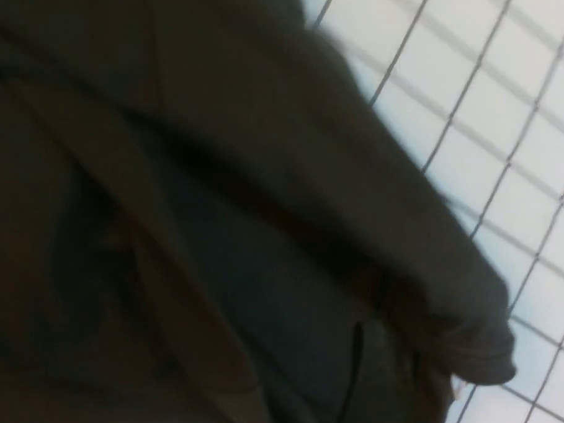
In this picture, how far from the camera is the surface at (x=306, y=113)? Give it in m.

Roughly 0.277 m.

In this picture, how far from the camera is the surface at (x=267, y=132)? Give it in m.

Roughly 0.272 m.

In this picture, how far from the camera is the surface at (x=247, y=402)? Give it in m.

Roughly 0.276 m.

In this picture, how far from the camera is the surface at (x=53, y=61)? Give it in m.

Roughly 0.250 m.

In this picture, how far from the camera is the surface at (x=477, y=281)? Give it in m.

Roughly 0.288 m.

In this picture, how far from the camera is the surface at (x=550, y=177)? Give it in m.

Roughly 0.347 m.

